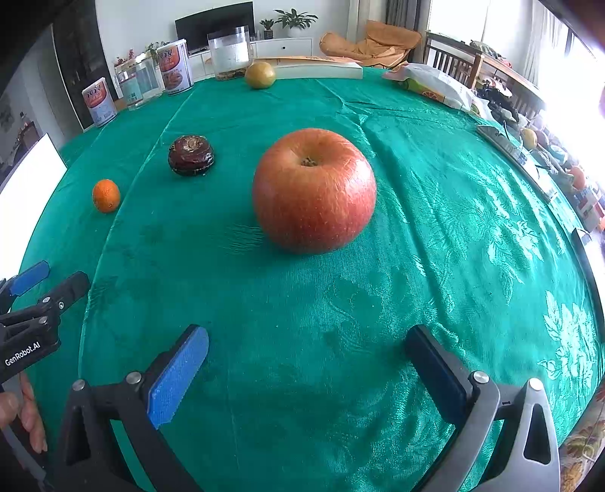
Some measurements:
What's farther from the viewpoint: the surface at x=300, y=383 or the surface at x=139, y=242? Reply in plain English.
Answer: The surface at x=139, y=242 is deeper.
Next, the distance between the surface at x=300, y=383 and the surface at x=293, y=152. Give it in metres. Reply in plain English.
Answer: approx 0.108 meters
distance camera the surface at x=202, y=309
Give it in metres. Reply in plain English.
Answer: The camera is 0.116 meters from the surface at x=202, y=309.
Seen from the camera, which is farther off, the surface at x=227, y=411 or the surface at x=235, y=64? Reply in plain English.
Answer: My answer is the surface at x=235, y=64.
